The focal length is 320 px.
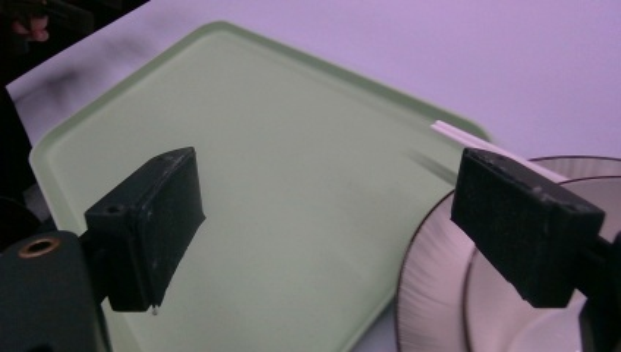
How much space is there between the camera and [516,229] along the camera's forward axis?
0.249 ft

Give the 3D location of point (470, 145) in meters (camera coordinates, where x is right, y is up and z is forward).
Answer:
(0.111, 0.021, 0.219)

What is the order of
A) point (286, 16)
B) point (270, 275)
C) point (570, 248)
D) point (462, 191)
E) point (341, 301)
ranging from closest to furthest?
point (570, 248) < point (462, 191) < point (341, 301) < point (270, 275) < point (286, 16)

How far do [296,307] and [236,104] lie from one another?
0.20 meters

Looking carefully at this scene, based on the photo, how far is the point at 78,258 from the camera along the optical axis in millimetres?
60

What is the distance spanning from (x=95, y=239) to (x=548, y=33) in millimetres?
350

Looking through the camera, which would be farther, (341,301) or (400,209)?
(400,209)

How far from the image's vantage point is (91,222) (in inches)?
2.60

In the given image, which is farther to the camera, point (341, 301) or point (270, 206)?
point (270, 206)

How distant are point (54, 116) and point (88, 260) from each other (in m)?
0.43

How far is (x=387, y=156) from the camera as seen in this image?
0.767ft

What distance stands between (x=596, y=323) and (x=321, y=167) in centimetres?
18.9

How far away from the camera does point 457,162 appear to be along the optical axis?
217 mm

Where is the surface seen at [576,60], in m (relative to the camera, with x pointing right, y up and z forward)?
(0.208, 0.089, 0.246)

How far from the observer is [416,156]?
228 mm

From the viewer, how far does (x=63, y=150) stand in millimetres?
341

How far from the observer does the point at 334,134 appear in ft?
0.85

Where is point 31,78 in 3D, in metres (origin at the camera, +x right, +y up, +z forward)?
(-0.413, 0.144, 0.469)

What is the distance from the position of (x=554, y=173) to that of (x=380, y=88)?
0.460 feet

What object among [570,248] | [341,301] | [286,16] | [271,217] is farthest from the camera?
[286,16]

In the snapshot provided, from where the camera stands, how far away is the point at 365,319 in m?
0.17

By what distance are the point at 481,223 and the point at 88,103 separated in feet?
1.37

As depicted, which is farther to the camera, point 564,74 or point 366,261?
point 564,74
